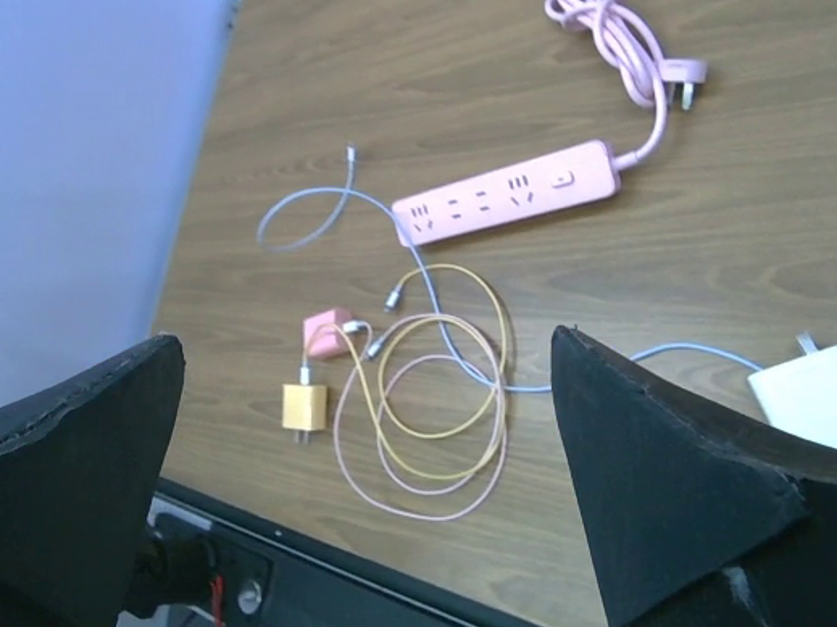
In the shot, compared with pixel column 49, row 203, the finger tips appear lower.
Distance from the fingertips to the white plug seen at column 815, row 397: 12.8 inches.
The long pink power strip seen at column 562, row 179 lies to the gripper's right.
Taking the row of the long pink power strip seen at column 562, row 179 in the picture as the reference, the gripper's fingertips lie below it.
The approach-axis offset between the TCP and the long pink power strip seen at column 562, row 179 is 11.3 inches.
